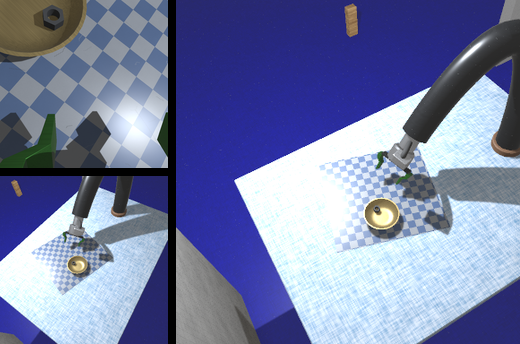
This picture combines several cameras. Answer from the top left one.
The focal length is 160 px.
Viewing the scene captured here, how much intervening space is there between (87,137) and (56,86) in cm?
4.8

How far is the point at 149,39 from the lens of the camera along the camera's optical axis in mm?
167

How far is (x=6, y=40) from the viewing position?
12.6 centimetres

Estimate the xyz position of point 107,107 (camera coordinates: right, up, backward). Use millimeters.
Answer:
(20, -20, -141)

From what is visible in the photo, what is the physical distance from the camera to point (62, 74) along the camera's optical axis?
13.8cm

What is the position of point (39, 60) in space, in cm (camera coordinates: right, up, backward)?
(-3.7, 2.0, -13.5)

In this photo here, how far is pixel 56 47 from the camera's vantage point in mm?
117

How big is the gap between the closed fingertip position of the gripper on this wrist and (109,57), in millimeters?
72

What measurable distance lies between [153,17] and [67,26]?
0.312ft

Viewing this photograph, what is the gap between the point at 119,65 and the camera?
0.501ft

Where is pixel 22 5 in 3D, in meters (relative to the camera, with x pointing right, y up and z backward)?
(-0.053, 0.067, -0.138)

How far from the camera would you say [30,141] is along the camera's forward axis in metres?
0.121

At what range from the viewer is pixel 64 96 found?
0.440 ft

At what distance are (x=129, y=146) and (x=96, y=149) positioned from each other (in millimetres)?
29

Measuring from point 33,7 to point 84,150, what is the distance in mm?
127

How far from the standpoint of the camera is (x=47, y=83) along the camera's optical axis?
5.24 inches

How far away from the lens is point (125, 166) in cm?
13.4

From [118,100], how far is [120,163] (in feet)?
0.168

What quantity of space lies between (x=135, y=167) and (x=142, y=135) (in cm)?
2.6
